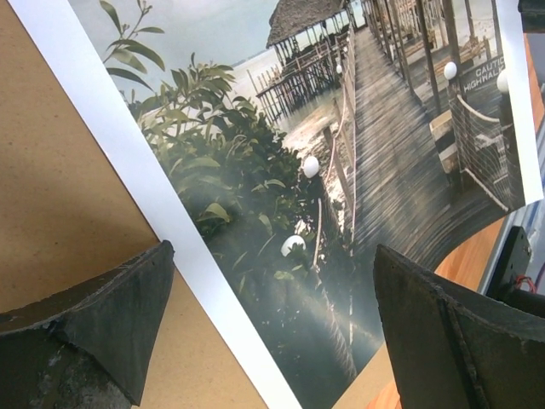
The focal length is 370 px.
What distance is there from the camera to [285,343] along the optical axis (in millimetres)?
200

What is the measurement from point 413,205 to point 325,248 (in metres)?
0.096

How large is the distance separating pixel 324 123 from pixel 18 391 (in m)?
0.173

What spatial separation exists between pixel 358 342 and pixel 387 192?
0.102 m

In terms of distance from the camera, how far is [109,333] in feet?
0.302

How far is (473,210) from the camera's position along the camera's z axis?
31.1 cm

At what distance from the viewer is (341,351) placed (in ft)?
0.769

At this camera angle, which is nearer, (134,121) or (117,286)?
(117,286)

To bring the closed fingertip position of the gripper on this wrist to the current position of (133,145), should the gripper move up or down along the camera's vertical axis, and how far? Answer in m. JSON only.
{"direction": "up", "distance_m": 0.041}

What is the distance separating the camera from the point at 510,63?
28.5 centimetres

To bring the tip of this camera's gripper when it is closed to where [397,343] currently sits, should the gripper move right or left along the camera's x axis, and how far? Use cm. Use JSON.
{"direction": "right", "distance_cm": 4.1}

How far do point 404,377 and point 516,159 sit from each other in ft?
0.923

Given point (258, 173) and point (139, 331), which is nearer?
point (139, 331)

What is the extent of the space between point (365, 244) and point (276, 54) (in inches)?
5.09

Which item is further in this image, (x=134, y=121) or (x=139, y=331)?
(x=134, y=121)

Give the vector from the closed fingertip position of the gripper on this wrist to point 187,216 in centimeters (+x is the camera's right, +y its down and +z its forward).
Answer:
(-3.5, -1.4, 0.5)

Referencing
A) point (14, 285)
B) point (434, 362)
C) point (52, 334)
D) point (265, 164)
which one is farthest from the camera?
point (265, 164)

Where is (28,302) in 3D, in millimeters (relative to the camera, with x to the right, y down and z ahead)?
(-81, 32, 121)

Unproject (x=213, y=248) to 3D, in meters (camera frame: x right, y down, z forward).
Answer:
(-0.026, 0.020, 0.164)

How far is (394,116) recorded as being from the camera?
240 millimetres

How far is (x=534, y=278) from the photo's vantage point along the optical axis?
19.38 inches

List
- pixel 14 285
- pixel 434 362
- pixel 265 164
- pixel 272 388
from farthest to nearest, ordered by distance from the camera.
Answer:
pixel 272 388 → pixel 265 164 → pixel 14 285 → pixel 434 362

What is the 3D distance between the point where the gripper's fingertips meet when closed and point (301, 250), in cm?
5.4

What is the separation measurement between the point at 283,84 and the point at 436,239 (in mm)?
193

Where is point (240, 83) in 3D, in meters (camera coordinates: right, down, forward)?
(-0.014, -0.053, 0.162)

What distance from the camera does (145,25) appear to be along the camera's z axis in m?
0.134

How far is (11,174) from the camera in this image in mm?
114
